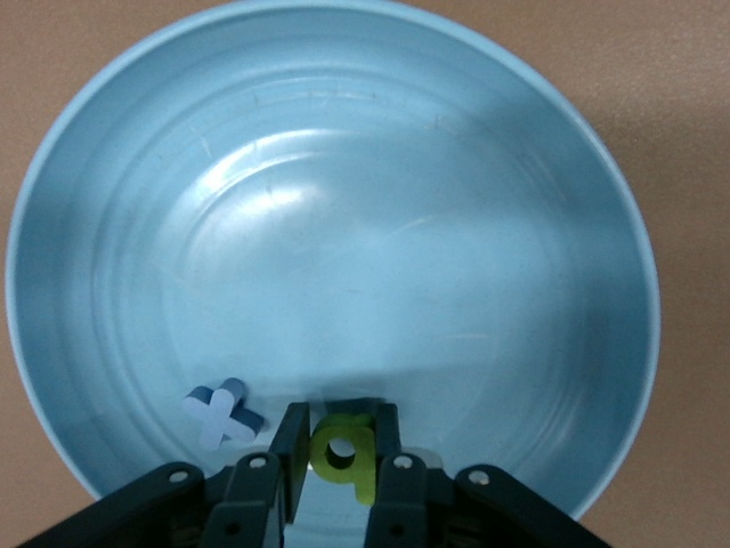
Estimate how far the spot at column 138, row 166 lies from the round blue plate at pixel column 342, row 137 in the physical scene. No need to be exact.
My estimate is 7 centimetres.
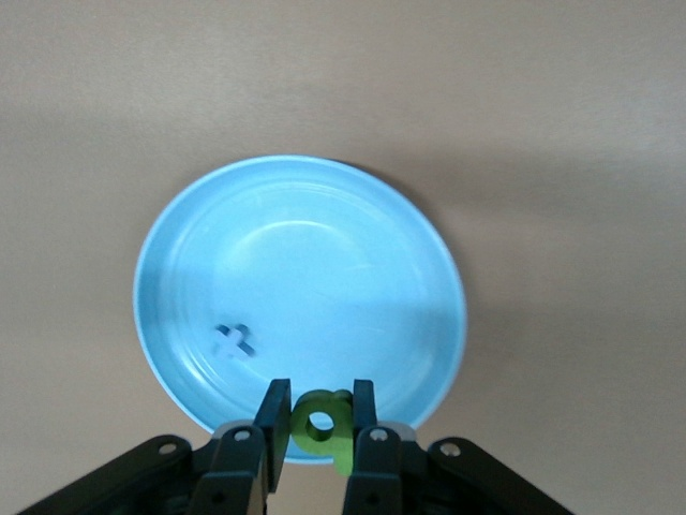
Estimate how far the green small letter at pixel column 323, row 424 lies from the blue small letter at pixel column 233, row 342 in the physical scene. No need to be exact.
My estimate is 13 centimetres.
